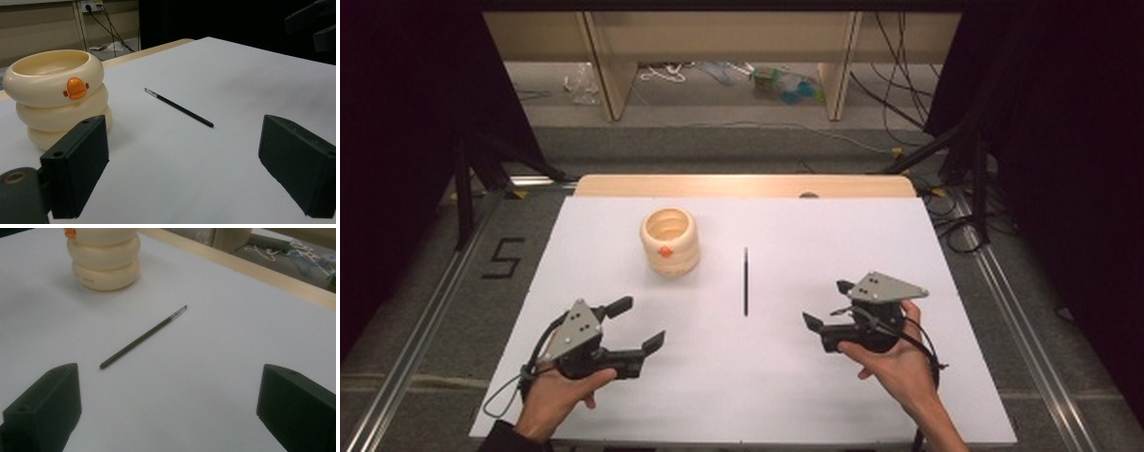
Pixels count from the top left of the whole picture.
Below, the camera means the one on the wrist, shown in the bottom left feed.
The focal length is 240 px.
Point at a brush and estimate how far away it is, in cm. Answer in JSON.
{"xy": [143, 338], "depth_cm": 28.6}
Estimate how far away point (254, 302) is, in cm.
34.8
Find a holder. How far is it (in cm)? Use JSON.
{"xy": [103, 258], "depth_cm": 31.5}
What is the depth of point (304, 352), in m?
0.283
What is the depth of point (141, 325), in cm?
30.7
